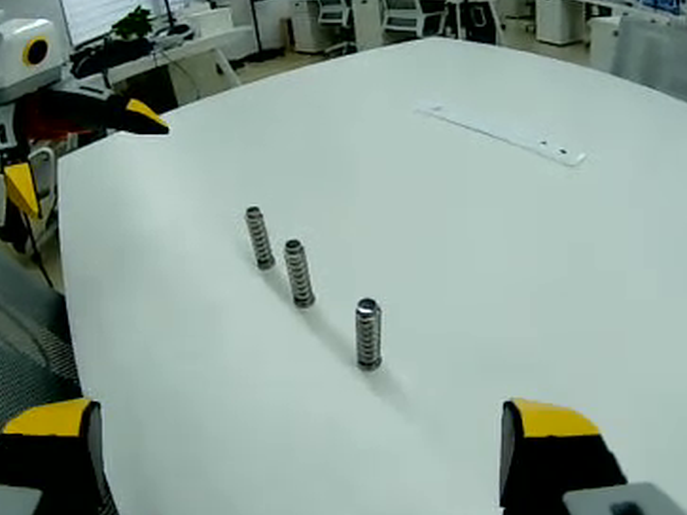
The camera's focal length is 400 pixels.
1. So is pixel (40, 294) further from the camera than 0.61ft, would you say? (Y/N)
Y.
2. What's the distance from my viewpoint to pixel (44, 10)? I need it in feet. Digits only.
9.1
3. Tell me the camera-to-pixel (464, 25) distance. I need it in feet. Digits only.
10.6
